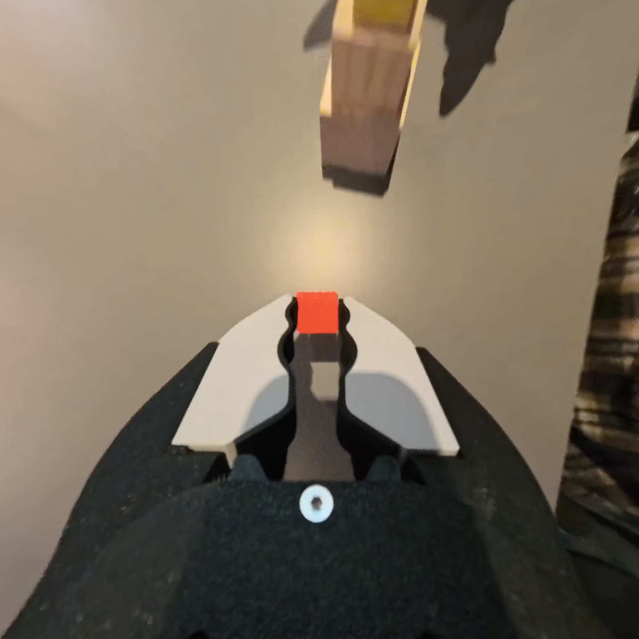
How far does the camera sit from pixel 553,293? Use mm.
~200 millimeters

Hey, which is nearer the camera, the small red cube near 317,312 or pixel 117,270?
the small red cube near 317,312

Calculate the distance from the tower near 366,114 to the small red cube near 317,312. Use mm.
~123 millimeters

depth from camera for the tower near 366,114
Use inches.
~6.2 inches

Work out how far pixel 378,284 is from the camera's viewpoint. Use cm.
~20.5 centimeters

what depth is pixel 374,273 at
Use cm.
~20.6 centimeters

